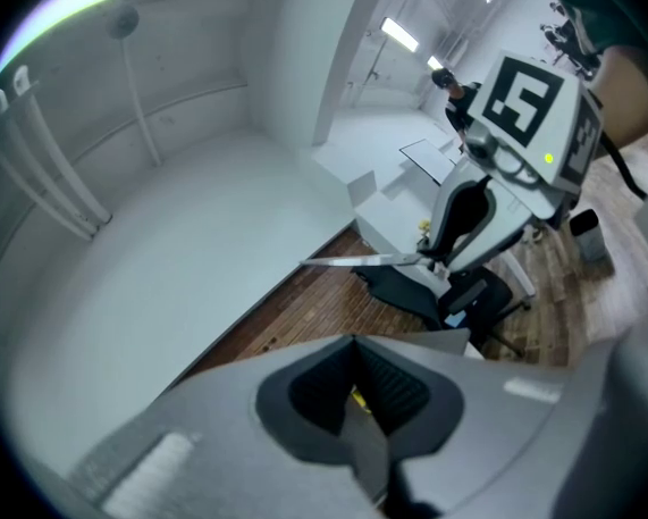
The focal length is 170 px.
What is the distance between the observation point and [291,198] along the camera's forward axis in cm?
131.8

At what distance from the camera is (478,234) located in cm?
11.6

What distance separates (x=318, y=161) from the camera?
1.246m

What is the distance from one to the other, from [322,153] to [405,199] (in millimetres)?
1085

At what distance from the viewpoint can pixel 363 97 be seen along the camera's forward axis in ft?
7.666

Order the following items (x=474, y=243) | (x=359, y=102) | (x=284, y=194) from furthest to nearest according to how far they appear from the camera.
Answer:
1. (x=359, y=102)
2. (x=284, y=194)
3. (x=474, y=243)

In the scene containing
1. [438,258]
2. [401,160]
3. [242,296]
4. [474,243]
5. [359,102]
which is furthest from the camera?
[359,102]

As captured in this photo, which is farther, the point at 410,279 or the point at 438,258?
the point at 410,279

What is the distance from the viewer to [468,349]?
0.407m

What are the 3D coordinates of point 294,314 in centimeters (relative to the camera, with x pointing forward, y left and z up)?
(111.5, 19.9, -36.1)

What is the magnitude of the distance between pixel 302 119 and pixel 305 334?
1662mm

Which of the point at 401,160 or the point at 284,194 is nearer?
the point at 284,194

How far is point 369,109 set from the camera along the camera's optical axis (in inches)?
100.57

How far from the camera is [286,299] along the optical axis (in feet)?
3.747

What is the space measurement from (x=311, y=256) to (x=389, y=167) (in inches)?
59.58

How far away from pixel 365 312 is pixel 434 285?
597 millimetres

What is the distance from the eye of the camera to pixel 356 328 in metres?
1.153

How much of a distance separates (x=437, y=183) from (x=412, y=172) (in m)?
0.448

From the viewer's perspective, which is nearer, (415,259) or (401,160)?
(415,259)

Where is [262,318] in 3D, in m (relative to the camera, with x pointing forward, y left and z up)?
(1.061, 0.397, -0.379)

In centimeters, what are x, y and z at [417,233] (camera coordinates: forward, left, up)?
(136.7, -82.2, 23.0)

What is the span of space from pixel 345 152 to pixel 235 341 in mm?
1692

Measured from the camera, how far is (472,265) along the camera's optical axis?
12.5cm
